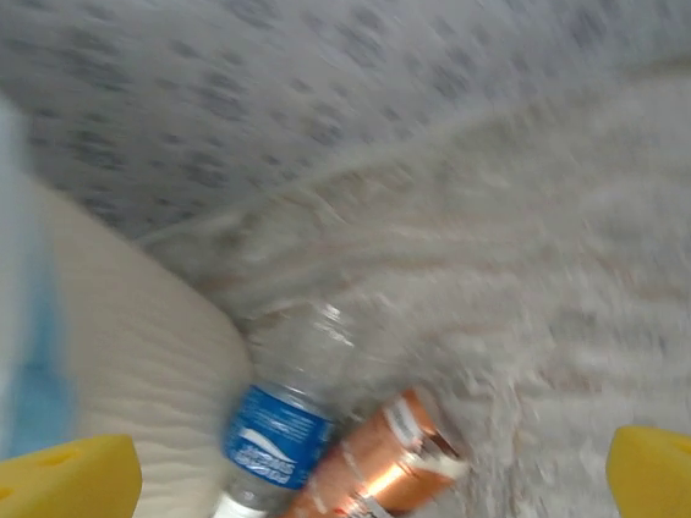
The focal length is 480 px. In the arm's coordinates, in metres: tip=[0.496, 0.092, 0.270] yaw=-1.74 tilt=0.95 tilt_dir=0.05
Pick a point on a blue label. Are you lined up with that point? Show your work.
Blue label: at (275, 440)
Going straight down, the gripper lands at: (484, 494)
Offset right in the image: about -0.115 m
Offset up in the image: about 0.031 m
Image right, in the arm's axes = (cos(yaw), sin(yaw)) = (cos(-1.74), sin(-1.74)) = (-0.168, -0.986)
Image up, in the arm's axes = (-sin(yaw), cos(yaw)) = (0.986, -0.168)
Move = offset right * image right + offset up * image up = -0.115 * (-0.168, -0.986) + 0.031 * (0.986, -0.168) = (0.050, 0.108) m
Target = tip + move = (0.496, 0.092) + (0.050, 0.108) = (0.546, 0.200) m
Length of the move = sqrt(0.050^2 + 0.108^2) = 0.119 m
Lined up (within 0.02 m)? 0.119 >= 0.02, so no
